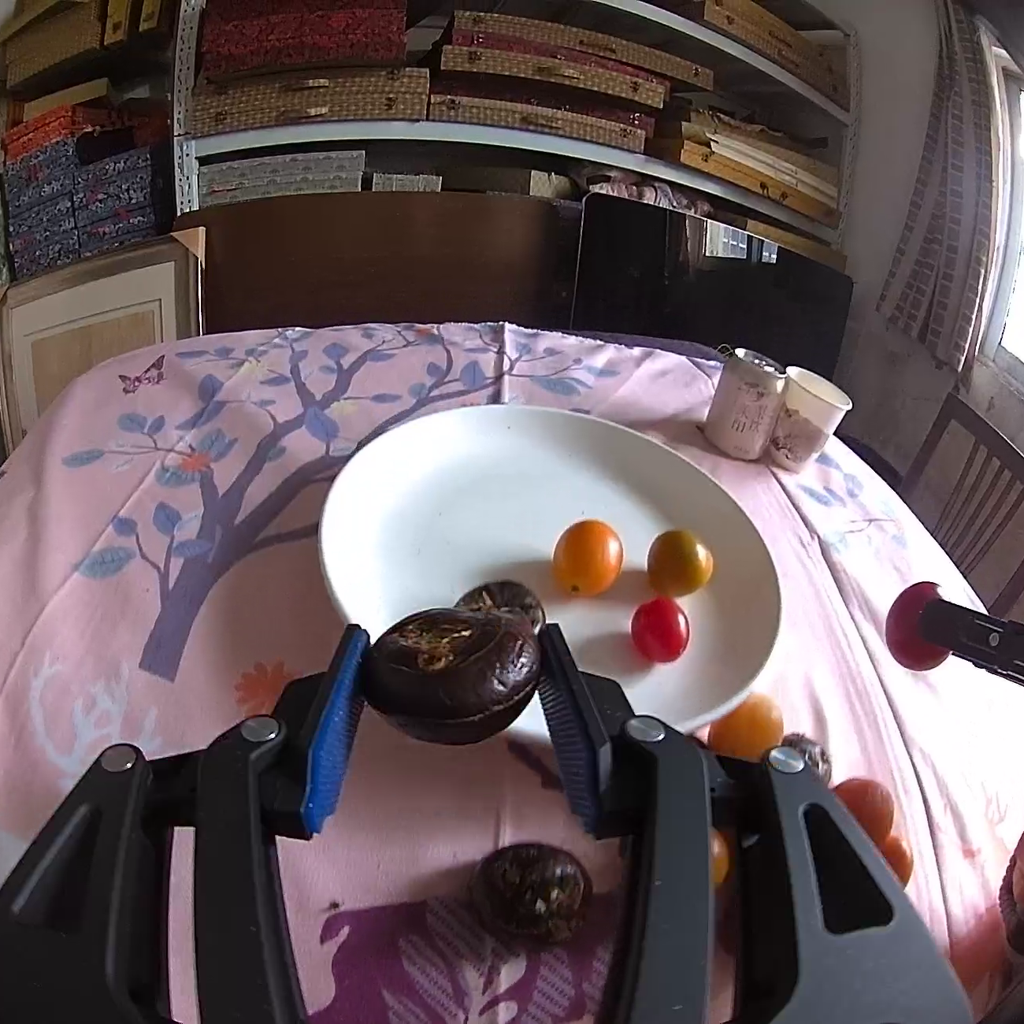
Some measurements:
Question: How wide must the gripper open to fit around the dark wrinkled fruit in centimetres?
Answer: ~3.7 cm

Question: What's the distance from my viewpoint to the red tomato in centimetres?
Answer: ~20.5 cm

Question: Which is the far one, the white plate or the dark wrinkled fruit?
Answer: the white plate

